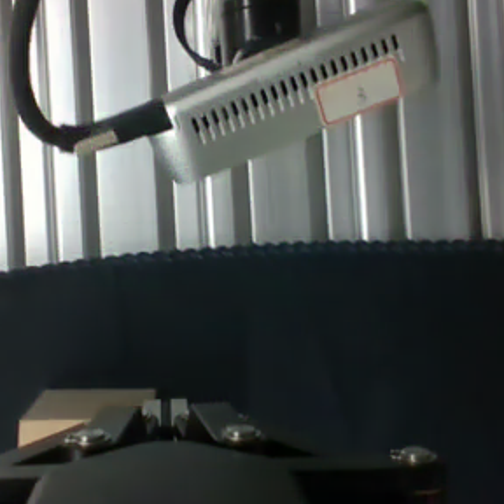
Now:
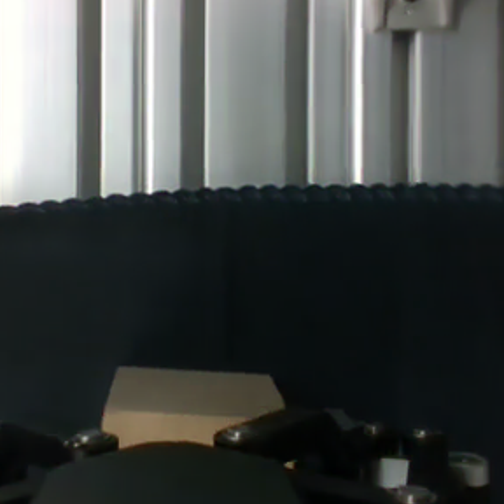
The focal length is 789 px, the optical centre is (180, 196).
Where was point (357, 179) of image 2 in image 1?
[211, 242]
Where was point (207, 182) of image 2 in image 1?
[102, 251]
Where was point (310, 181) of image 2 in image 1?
[177, 245]
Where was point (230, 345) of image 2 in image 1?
[124, 370]
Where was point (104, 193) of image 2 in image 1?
[27, 262]
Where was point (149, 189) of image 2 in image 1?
[60, 258]
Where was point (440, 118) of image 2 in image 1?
[267, 195]
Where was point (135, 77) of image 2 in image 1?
[45, 178]
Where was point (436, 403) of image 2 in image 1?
[276, 403]
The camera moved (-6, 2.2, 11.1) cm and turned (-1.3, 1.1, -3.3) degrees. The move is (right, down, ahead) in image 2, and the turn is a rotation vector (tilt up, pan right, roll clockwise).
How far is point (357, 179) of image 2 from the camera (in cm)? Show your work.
In image 1: (211, 242)
Lens distortion: small
Without the rotation = (211, 242) rotated by (1.3, -1.1, 3.3) degrees = (194, 225)
Parallax in x = 194 - 357 = -163 px
Pixels from centre = 194 - 180 = 14 px
Depth = (focal length * move right - pixels from centre * move ahead) / parallax = (789 * (-6) - 14 * 11.1) / (-163) = (-4734 - 155.4) / (-163) = -4889.4 / (-163) = 30.0 cm
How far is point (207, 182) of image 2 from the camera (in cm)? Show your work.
In image 1: (102, 251)
Lens distortion: small
Without the rotation = (102, 251) rotated by (1.3, -1.1, 3.3) degrees = (84, 228)
Parallax in x = 84 - 207 = -123 px
Pixels from centre = 84 - 180 = -96 px
Depth = (focal length * move right - pixels from centre * move ahead) / parallax = (789 * (-6) - (-96) * 11.1) / (-123) = (-4734 - (-1065.6)) / (-123) = -3668.4 / (-123) = 29.8 cm
